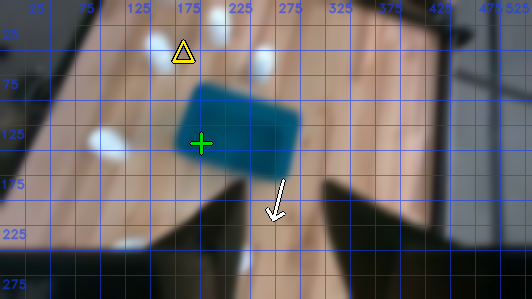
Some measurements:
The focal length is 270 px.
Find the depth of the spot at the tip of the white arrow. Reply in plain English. The camera is separated from the spot at the tip of the white arrow by 0.478 meters.
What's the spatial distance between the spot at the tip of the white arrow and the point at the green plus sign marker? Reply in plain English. The distance separating the spot at the tip of the white arrow and the point at the green plus sign marker is roughly 0.183 meters.
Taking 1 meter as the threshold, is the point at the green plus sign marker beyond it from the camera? nope
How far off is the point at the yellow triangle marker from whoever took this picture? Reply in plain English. The depth of the point at the yellow triangle marker is 0.525 meters.
